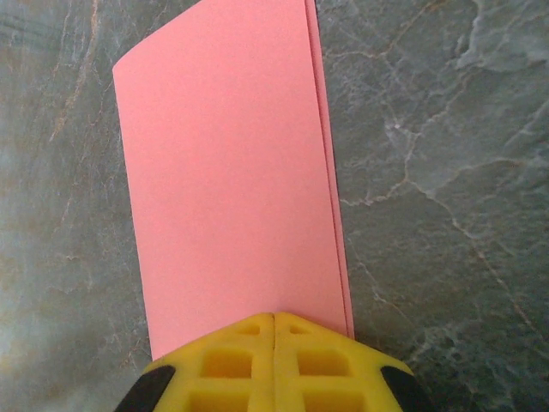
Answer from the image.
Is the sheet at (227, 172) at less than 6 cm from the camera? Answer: No.
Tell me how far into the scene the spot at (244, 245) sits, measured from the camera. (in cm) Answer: Approximately 8.4 cm.
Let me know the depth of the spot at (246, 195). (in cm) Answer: Approximately 8.2 cm.
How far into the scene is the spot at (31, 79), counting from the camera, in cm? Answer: Approximately 17.4 cm.
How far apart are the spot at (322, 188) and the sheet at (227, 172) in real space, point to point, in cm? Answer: Approximately 2.8 cm.
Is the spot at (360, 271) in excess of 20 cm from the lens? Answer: No.
